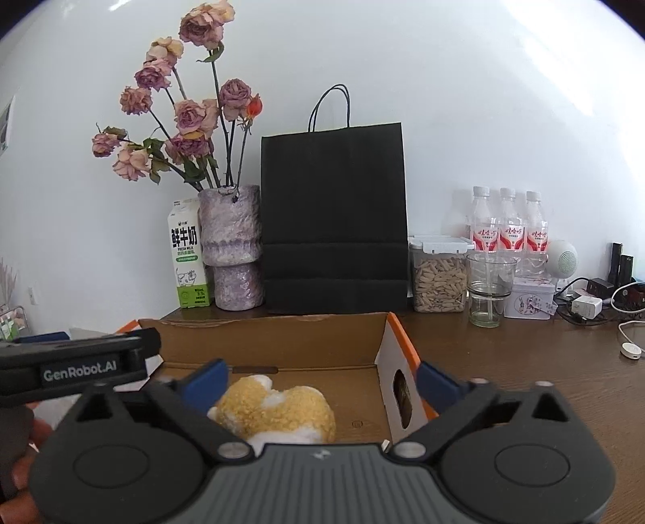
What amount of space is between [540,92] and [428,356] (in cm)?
62.7

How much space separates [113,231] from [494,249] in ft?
3.214

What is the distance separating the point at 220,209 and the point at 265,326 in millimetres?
280

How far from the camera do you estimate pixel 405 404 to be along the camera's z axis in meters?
0.222

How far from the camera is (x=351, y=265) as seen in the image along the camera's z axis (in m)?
0.507

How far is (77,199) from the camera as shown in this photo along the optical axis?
2.374 feet

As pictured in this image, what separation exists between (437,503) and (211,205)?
55.7 centimetres

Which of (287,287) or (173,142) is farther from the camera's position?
(287,287)

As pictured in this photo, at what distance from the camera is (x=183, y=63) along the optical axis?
0.534 metres

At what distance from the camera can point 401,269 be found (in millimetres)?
484

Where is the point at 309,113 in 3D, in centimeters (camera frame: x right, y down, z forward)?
(-2.8, -36.3, 53.5)

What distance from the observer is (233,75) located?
532 millimetres

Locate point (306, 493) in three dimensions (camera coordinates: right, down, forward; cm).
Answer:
(-0.3, 3.5, 4.3)

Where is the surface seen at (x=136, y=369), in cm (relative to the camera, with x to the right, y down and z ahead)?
(-9.8, 4.1, 13.2)

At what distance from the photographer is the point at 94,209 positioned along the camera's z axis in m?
0.717

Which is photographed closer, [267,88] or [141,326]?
[141,326]

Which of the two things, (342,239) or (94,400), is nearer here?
(94,400)

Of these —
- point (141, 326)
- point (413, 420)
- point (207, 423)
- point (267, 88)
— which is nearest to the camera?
point (207, 423)

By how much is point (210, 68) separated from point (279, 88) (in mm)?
203

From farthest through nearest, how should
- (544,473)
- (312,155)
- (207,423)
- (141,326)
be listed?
(312,155)
(141,326)
(207,423)
(544,473)

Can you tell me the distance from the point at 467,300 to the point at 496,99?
429 mm

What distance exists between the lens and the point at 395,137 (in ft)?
1.384

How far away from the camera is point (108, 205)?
2.306 ft
